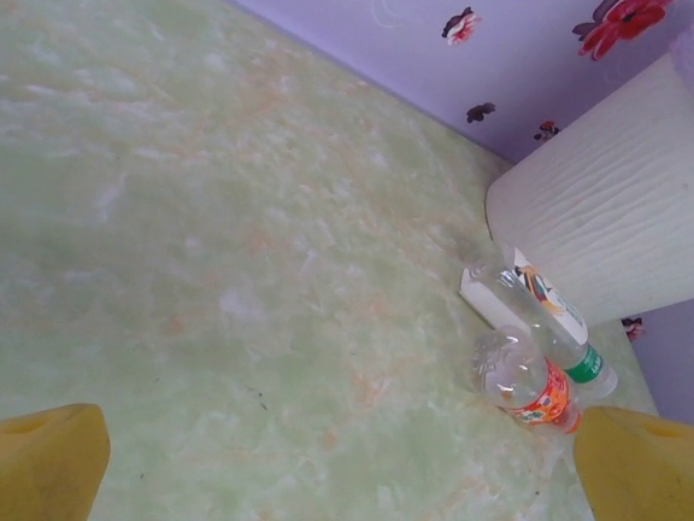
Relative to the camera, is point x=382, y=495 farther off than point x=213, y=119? No.
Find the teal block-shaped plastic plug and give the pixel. I can't spot any teal block-shaped plastic plug.
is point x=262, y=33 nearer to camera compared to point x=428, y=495 No.
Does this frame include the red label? Yes.
